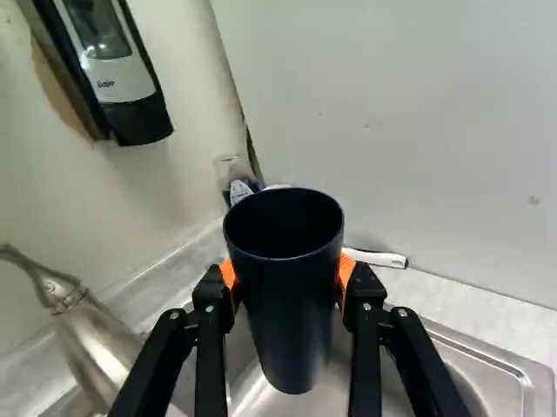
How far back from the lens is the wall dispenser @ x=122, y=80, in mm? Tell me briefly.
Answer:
The depth of the wall dispenser @ x=122, y=80 is 283 millimetres.
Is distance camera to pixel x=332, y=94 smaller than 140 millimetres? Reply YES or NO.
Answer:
NO.
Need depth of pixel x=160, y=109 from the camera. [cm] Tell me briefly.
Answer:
Pixel x=160, y=109 is at a depth of 32.6 centimetres.
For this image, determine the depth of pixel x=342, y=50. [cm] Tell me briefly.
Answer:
The z-distance from the camera to pixel x=342, y=50 is 28.5 centimetres.
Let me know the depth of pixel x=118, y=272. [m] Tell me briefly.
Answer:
Pixel x=118, y=272 appears at a camera distance of 0.403 metres.
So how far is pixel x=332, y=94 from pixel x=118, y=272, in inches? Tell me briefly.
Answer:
Measured point to point, pixel x=332, y=94 and pixel x=118, y=272 are 20.0 inches apart.
